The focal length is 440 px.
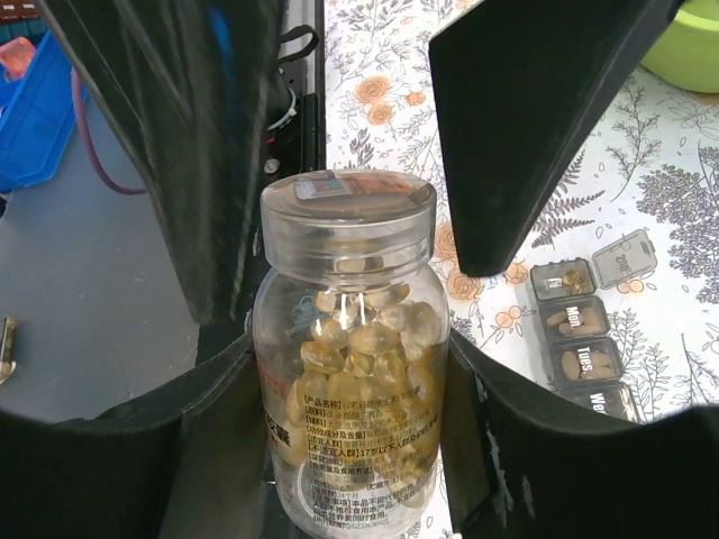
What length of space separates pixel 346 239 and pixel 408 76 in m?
0.435

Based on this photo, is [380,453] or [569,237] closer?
[380,453]

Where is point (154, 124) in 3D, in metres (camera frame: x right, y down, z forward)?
(-0.036, -0.027, 0.078)

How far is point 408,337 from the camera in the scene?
0.324 feet

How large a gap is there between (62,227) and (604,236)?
0.621m

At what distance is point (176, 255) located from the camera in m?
0.082

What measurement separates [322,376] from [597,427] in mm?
54

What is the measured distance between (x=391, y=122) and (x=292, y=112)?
11.7 centimetres

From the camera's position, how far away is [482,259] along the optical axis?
127 millimetres

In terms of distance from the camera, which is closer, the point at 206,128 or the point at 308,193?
the point at 206,128

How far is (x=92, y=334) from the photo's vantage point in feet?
1.528

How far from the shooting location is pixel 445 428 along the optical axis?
0.401ft

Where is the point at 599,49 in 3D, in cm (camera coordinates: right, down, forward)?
(5.2, -4.9, 9.6)

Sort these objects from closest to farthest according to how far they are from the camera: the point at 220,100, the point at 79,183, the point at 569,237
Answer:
the point at 220,100 → the point at 569,237 → the point at 79,183

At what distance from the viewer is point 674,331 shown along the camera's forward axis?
0.926ft

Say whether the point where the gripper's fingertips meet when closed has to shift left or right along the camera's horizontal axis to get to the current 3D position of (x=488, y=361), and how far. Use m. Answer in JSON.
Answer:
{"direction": "right", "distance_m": 0.032}

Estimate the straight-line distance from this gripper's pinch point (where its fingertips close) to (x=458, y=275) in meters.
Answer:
0.218

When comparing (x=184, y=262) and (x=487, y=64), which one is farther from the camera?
(x=487, y=64)

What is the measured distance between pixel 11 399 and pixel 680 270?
629 millimetres

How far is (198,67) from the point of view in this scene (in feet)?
0.204

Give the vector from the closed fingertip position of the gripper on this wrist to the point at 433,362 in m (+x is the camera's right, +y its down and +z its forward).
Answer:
(0.019, 0.002, -0.043)

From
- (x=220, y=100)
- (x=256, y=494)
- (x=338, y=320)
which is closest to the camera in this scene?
(x=220, y=100)

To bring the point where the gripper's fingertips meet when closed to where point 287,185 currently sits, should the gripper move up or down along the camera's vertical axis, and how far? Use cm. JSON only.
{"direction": "up", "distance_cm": 3.9}

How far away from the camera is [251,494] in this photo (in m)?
0.109

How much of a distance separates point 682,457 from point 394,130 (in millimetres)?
434

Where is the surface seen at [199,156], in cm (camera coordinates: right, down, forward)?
(-2.5, -1.8, 6.8)

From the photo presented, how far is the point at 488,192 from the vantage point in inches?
4.83
